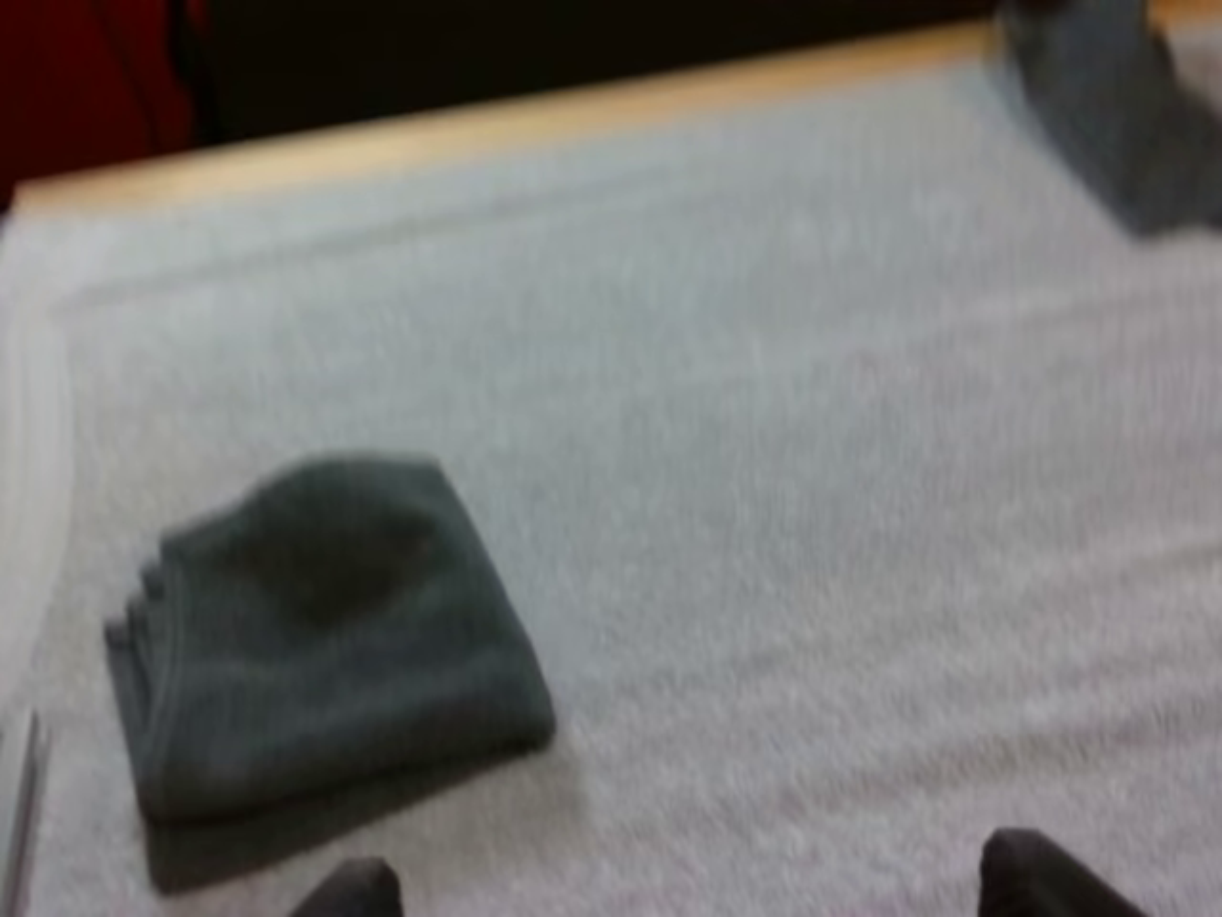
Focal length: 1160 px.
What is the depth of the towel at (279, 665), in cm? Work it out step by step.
Real size ≈ 13.7 cm
Edges: (125, 732), (495, 574)
Size in pixels = √((495 - 125)² + (732 - 574)²) = 402 px
Distance from the camera = focal length × real size / size in pixels = 1160 × 13.7 / 402 = 39.5 cm
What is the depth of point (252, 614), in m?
0.418
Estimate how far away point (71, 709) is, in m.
0.418
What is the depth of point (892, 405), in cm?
47.9
